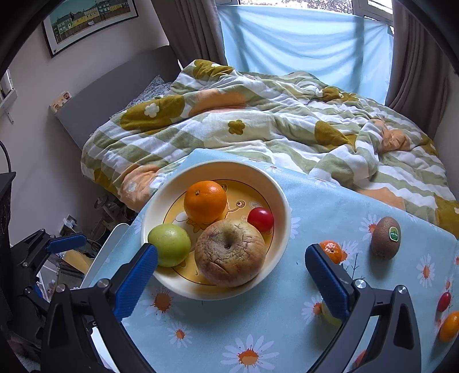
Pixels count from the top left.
1. If this shot were printed on clear film and looked at from the front, would the red cherry tomato seen at (260, 218) appear on the right or left of the green apple seen at (171, 240)?
Right
2. Of the red cherry tomato seen at (260, 218) and the green apple seen at (171, 240), how many sit further right in the photo than the green apple seen at (171, 240): one or none?
One
